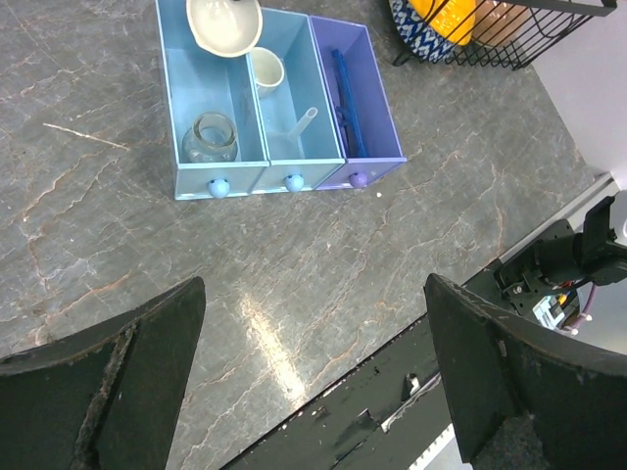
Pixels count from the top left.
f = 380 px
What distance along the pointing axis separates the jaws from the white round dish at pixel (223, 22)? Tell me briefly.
27.6 cm from the fingertips.
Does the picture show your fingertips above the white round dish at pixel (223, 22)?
No.
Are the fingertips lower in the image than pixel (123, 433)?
No.
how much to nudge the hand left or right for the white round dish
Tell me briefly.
8.1 cm left.
